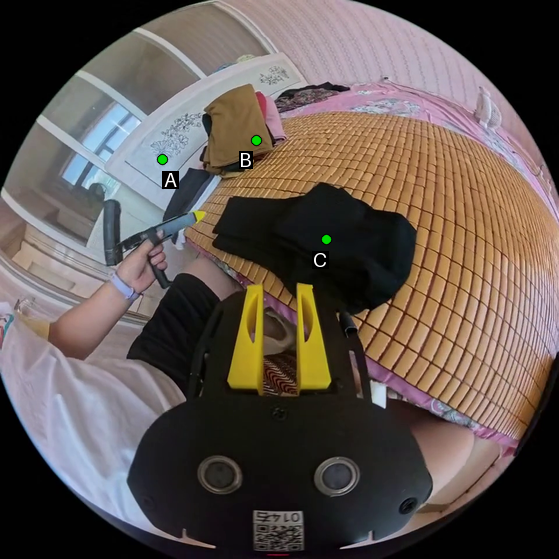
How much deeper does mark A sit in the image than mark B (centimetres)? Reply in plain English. From the viewpoint, mark A is farther than mark B by approximately 21.9 cm.
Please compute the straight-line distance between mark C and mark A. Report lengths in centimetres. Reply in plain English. The straight-line distance between mark C and mark A is 110.0 cm.
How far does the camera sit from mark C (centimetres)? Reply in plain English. Mark C sits 25.2 cm from the camera.
